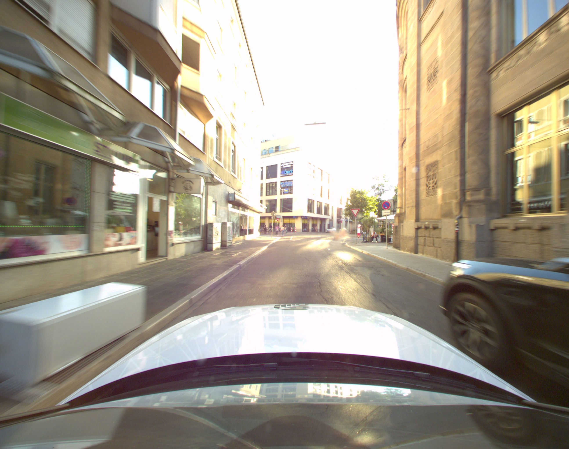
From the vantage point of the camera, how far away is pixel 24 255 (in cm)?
385

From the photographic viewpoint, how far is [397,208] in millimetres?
14128

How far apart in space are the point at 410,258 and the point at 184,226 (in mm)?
11215

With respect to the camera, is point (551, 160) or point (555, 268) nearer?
point (555, 268)

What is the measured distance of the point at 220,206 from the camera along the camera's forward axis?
531 inches

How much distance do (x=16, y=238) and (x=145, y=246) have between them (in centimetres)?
327

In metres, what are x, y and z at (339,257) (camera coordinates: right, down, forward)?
(2.44, 1.61, 10.08)

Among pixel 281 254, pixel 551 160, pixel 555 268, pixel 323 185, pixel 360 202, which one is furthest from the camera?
pixel 323 185

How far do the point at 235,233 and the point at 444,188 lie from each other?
44.1 ft

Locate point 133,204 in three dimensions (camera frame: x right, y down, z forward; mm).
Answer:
(-4823, -595, 6630)

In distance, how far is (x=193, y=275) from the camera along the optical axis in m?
5.96

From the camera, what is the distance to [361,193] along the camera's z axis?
4460 cm

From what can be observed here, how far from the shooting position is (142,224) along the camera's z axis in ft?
22.4

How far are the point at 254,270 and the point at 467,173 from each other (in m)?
8.74

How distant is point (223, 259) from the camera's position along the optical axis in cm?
874

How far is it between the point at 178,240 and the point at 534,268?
9759 millimetres

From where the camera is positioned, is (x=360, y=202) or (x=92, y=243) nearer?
(x=92, y=243)

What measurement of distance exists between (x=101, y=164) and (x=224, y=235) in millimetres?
8881

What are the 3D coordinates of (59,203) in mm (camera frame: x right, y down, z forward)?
(-7257, -625, 6737)

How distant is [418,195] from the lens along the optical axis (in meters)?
11.3

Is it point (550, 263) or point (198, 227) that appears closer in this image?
point (550, 263)

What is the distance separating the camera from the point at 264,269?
7466 mm

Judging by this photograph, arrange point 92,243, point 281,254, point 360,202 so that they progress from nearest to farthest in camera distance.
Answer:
1. point 92,243
2. point 281,254
3. point 360,202
